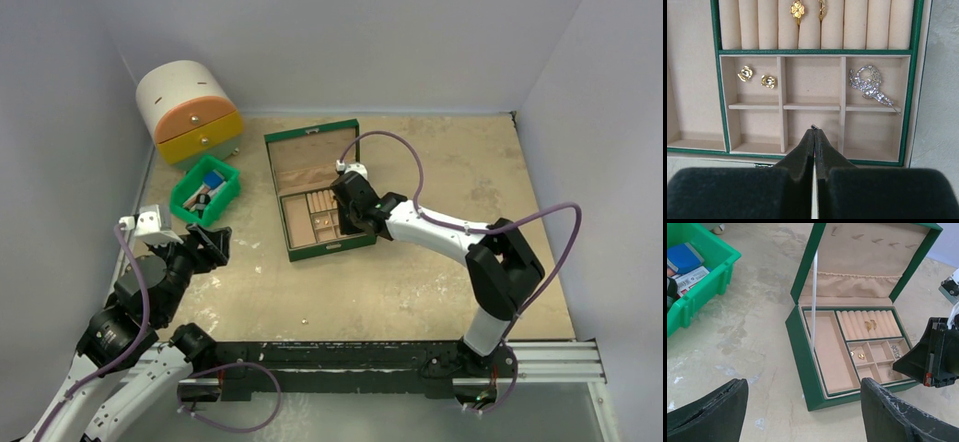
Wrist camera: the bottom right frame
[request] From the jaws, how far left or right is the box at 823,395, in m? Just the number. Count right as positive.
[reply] 0.017
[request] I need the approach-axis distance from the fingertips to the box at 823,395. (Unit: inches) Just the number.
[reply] 4.7
